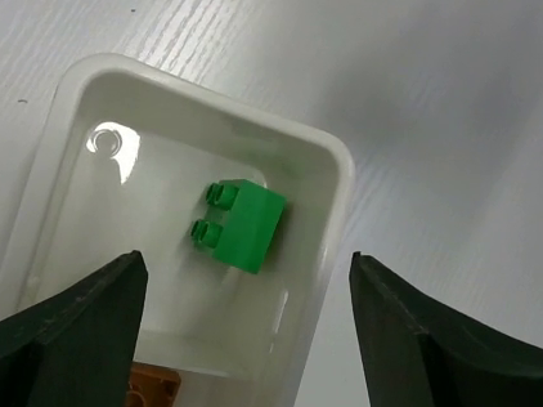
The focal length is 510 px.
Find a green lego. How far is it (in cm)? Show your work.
Location: (236, 229)
Edges: (221, 260), (253, 182)
Size in pixels = √((253 - 221)² + (260 - 182)²) = 84 px
Actual size ≈ 3.1 cm
Distance = focal length × actual size / size in pixels = 510 × 3.1 / 84 = 18.8 cm
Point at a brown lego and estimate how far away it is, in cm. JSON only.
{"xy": [153, 387], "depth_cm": 19.7}
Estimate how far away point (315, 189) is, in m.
0.182
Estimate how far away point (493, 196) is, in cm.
26.9
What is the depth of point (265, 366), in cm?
18.0
